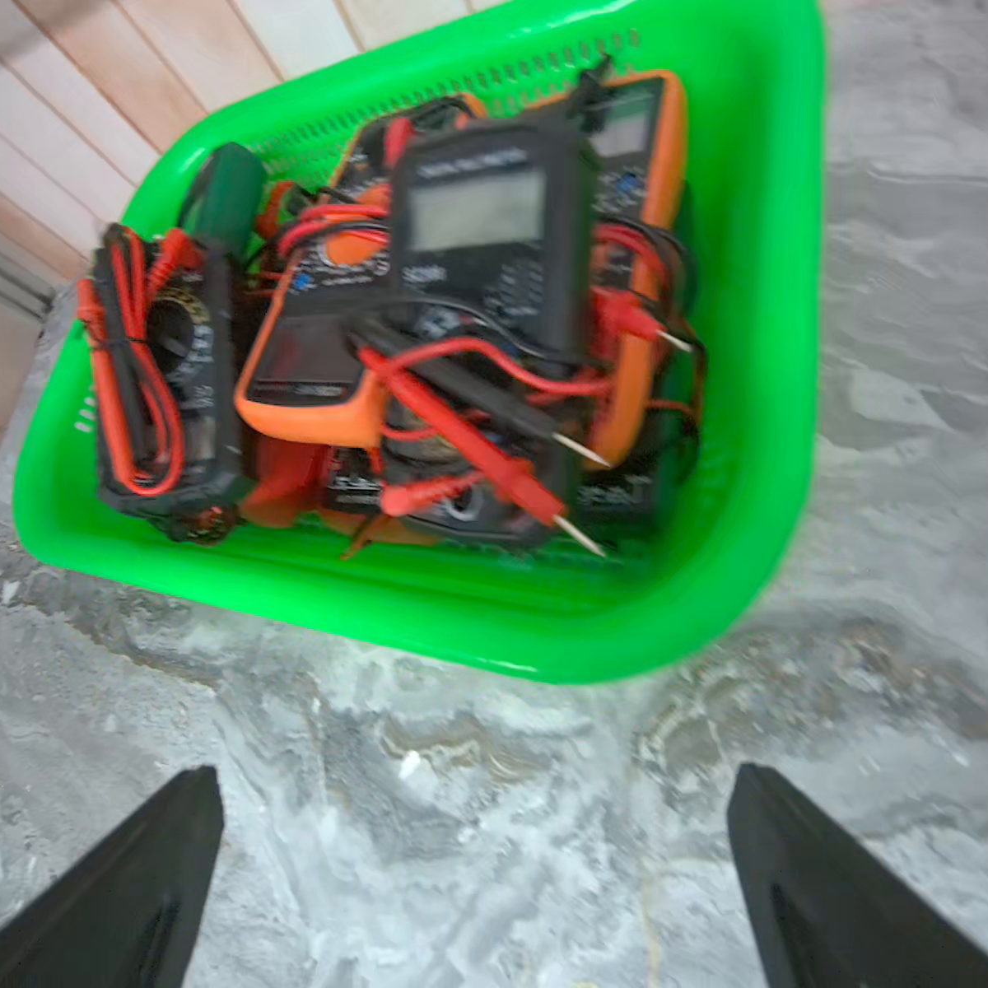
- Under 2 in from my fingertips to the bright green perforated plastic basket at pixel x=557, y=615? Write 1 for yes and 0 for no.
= 0
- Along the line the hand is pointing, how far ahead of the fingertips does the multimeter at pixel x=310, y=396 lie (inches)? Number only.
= 5.7
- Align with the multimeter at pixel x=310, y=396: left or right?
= left
